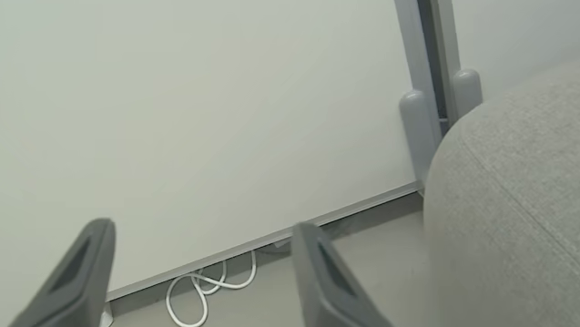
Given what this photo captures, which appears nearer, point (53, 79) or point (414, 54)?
point (53, 79)

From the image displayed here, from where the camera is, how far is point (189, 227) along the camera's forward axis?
0.774 metres

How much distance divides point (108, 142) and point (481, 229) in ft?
1.763

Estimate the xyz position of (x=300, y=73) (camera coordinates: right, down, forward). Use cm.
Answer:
(1.3, -13.0, 68.4)

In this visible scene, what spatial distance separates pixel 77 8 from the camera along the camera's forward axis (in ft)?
1.917

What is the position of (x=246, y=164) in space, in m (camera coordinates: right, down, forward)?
(-0.073, 0.002, 0.736)

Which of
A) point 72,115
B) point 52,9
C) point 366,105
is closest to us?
point 52,9

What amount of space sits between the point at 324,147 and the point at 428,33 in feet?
0.711

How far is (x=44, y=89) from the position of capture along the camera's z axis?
0.621 m

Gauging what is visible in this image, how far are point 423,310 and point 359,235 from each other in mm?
206

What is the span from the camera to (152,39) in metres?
0.621

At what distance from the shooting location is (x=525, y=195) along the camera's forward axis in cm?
33.2

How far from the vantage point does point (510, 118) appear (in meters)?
0.400

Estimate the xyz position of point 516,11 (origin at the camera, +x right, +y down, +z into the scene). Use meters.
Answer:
(0.310, -0.209, 0.701)

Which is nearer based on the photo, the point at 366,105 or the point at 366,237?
the point at 366,105

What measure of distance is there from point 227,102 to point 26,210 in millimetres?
395

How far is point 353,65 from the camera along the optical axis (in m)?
0.695

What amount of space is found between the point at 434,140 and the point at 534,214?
1.541 feet

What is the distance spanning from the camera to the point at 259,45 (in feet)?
2.144

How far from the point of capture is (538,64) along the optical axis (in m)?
0.744

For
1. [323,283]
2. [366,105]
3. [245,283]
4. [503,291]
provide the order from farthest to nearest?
[245,283] > [366,105] > [503,291] > [323,283]

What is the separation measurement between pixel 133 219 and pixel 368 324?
732 mm
